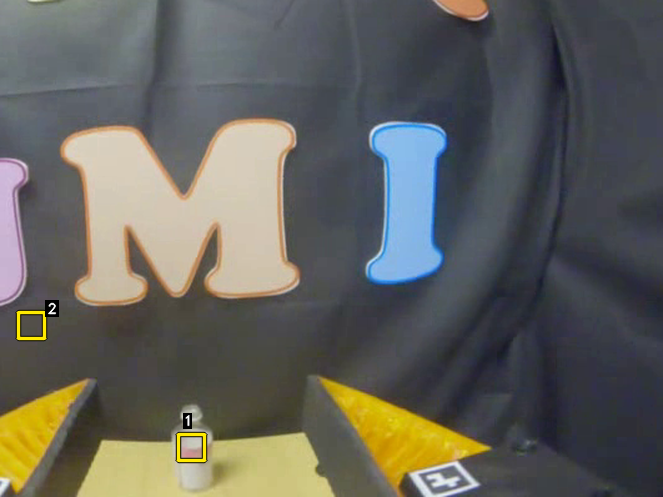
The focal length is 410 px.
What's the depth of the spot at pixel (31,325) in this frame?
54.1 cm
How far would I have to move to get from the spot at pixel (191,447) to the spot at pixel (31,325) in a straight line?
36.8 cm
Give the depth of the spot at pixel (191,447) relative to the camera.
49.4 cm
